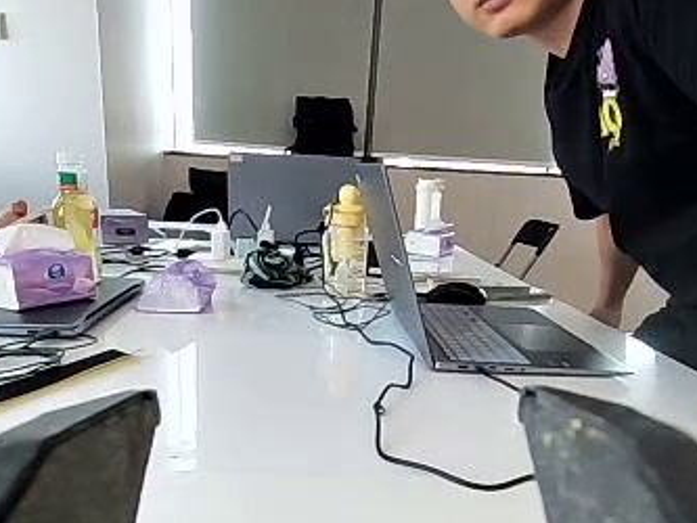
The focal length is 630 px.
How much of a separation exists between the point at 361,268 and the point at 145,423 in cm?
94.1

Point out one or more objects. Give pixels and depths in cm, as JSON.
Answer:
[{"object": "laptop", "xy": [492, 331], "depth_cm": 85.7}]

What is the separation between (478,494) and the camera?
0.430 meters

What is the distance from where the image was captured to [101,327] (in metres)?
0.807

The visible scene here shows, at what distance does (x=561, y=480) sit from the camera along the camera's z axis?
83mm

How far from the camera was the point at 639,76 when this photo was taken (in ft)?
2.397

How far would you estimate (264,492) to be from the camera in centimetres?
41.8

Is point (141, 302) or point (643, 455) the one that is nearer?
point (643, 455)

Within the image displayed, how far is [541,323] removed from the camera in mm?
931

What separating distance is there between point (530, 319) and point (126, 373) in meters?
0.582

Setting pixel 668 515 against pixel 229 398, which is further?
pixel 229 398

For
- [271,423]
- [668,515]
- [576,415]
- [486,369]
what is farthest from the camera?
[486,369]

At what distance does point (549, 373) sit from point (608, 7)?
402 mm

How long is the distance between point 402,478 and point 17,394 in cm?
35.8

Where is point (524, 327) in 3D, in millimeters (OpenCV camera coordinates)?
(250, 94, 895)

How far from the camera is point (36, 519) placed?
0.063 metres

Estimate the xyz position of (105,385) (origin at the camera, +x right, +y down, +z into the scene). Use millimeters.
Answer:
(-233, 120, 605)

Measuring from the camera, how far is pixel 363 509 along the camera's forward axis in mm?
402
